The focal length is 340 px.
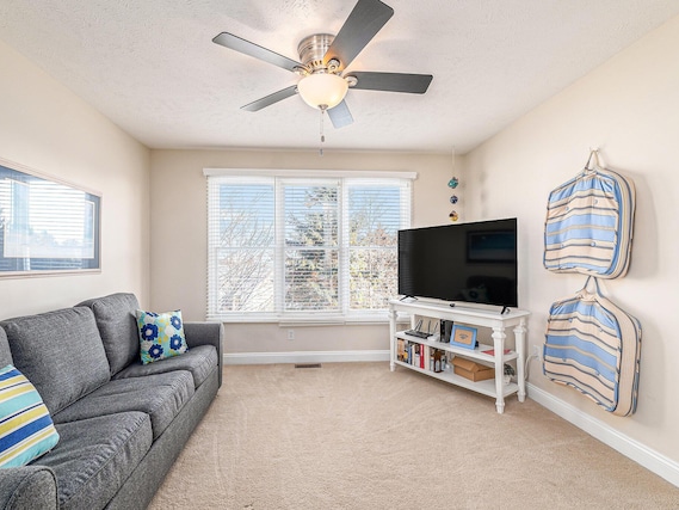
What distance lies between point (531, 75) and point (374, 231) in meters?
2.11

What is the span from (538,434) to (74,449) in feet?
9.07

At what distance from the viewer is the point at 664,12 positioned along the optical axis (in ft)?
6.19

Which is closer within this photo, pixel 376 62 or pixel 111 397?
pixel 111 397

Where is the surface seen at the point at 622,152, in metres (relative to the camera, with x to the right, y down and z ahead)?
(1.79, -0.65, 2.24)

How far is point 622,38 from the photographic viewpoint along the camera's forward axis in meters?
2.09

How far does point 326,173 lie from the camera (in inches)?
154

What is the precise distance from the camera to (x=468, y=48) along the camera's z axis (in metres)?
2.09

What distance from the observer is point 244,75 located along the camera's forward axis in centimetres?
230

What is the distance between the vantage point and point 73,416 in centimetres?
164

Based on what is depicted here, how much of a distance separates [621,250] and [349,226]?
2.49 meters

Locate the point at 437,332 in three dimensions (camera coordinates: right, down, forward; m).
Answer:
(1.03, 0.82, 3.65)

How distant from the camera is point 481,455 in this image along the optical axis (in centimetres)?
218

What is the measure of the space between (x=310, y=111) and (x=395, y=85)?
104cm

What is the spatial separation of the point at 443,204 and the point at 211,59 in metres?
2.97

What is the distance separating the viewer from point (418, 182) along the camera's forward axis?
4.12m

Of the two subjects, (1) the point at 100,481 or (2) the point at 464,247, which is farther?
(2) the point at 464,247

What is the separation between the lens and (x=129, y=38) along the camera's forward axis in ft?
6.19

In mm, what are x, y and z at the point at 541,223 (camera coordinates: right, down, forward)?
(1680, -260, 2919)

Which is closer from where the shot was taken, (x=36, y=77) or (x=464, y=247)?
(x=36, y=77)

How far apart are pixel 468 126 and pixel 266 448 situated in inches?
127

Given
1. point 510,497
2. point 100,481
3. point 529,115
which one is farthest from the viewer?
point 529,115

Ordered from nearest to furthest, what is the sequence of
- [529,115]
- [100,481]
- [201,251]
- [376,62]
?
1. [100,481]
2. [376,62]
3. [529,115]
4. [201,251]
